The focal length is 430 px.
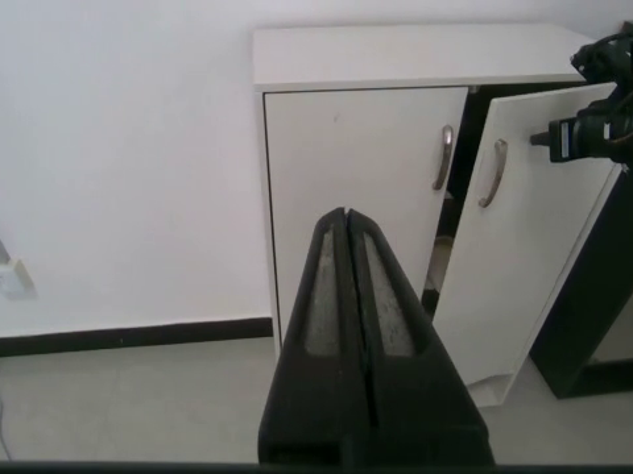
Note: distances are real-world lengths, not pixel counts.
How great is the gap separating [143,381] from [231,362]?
213 millimetres

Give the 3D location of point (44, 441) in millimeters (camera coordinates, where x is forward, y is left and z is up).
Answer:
(925, 596, -448)

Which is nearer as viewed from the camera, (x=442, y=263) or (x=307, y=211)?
(x=307, y=211)

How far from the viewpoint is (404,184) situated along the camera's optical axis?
22.52 inches

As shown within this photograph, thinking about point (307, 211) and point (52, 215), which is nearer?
point (307, 211)

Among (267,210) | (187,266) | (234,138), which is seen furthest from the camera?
(187,266)

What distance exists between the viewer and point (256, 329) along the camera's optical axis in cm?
111.2

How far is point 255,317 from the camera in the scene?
3.608 ft

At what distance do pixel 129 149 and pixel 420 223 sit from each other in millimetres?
536

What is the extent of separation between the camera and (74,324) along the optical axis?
103.4 cm

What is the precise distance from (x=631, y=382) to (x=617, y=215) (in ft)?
1.617

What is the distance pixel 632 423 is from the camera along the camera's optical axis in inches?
39.33

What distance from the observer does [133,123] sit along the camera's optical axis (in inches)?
29.93

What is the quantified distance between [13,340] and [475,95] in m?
1.143

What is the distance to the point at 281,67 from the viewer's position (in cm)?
50.9

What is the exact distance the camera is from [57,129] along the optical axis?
2.460ft

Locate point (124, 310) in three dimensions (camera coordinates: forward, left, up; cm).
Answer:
(102.5, 46.1, -17.5)

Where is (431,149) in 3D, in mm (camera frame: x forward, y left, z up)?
(547, -144, 110)

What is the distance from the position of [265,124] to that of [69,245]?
0.637 metres

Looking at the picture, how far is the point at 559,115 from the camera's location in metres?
0.541

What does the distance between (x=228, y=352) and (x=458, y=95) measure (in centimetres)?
83.5

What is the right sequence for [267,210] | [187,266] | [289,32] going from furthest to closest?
[187,266] > [289,32] > [267,210]

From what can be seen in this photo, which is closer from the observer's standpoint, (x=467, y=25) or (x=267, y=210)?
(x=267, y=210)
